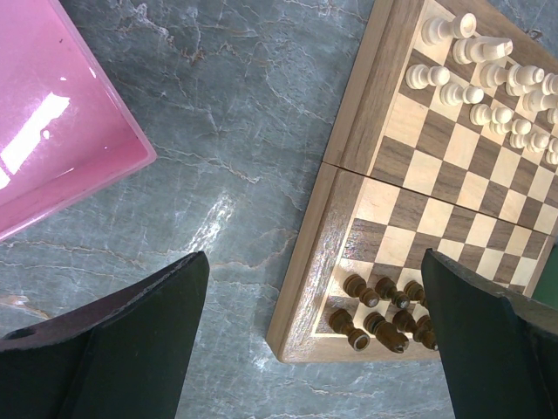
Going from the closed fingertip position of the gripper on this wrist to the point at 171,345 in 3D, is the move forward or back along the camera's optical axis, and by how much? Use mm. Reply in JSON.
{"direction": "back", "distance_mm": 34}

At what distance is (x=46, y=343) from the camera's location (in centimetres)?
6.7

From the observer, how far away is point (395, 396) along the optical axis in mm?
369

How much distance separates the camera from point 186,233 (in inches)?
9.46

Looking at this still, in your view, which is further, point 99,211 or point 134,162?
point 99,211

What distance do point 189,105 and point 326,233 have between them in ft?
0.38

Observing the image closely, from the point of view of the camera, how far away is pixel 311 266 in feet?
0.83

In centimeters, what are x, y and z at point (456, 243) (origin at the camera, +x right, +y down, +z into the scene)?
(15.0, 2.8, 30.4)

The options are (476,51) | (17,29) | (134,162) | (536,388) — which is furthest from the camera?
(476,51)

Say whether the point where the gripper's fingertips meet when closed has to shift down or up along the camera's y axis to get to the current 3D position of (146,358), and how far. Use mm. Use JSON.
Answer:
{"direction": "down", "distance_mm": 19}

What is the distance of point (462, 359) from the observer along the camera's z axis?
0.10 m

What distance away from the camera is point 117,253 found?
0.23 metres

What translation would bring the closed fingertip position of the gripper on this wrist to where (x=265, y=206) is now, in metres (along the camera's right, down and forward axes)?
(-0.023, -0.021, 0.107)

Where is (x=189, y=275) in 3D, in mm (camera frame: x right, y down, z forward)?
(-30, 22, 130)

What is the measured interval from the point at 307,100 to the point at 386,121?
5.4 cm

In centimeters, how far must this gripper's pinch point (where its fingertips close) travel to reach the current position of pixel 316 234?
10.4

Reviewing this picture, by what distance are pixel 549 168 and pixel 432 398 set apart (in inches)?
10.71

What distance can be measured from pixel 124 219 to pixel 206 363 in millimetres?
119

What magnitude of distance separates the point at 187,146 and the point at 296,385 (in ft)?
0.70

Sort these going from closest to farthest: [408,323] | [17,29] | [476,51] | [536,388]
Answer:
1. [536,388]
2. [17,29]
3. [476,51]
4. [408,323]

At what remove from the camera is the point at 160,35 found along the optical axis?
0.20 m

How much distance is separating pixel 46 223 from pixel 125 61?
9.4 cm

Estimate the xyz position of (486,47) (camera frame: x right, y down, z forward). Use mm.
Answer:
(130, -102, 223)

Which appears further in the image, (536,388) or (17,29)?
(17,29)

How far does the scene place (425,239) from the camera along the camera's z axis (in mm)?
288

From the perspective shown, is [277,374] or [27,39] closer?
[27,39]

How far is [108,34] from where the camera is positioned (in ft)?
0.65
